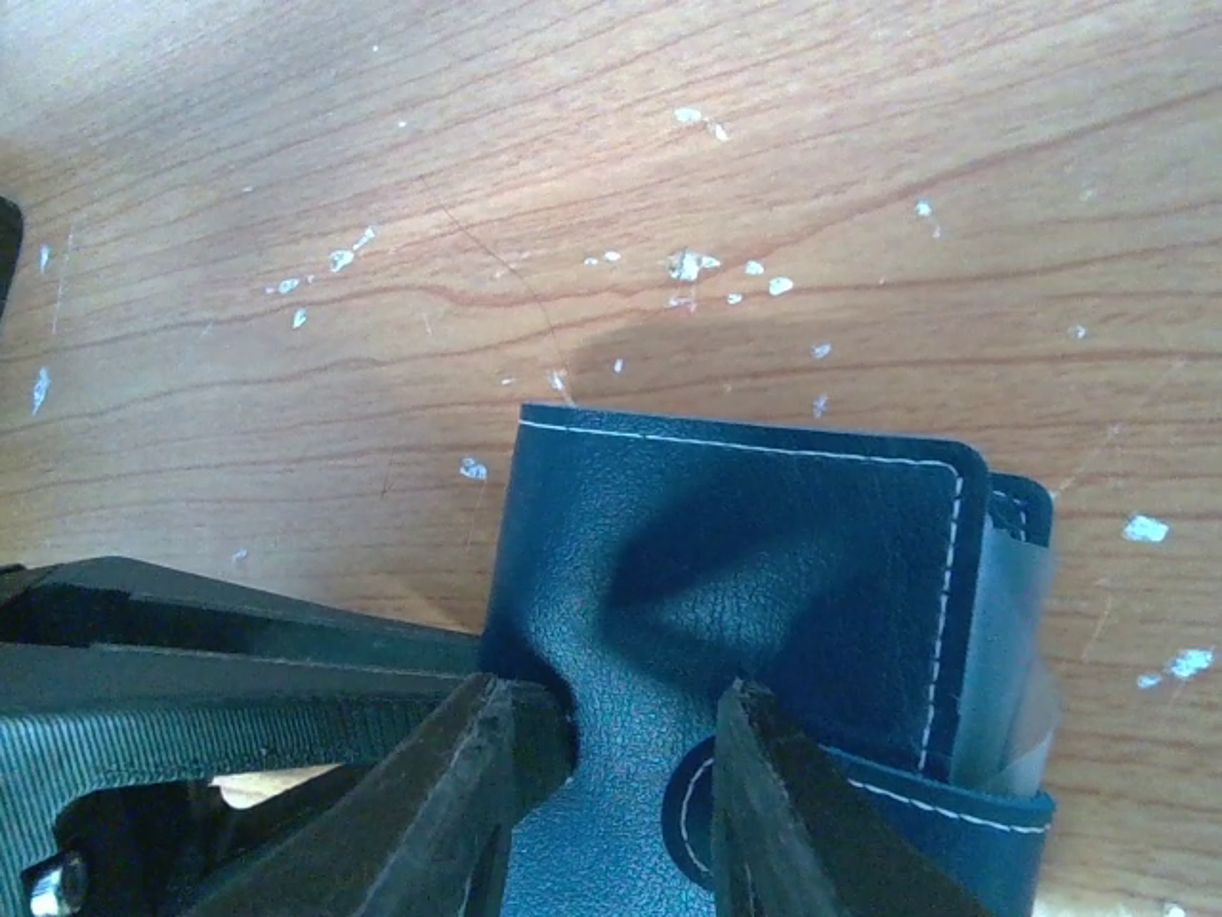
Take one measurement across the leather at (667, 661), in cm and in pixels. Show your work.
Real size ≈ 7.3 cm
Opposite edges: (482, 661), (965, 661)
Apparent size = 965 - 482 = 483 px
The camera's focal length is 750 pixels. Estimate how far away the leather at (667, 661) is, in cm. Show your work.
Distance from the camera = focal length × real size / apparent size = 750 × 7.3 / 483 = 11.3 cm
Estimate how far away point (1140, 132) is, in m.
0.103
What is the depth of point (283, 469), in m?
0.167
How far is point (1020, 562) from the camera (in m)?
0.097
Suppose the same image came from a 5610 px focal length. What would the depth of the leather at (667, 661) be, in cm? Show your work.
Distance from the camera = focal length × real size / apparent size = 5610 × 7.3 / 483 = 84.8 cm
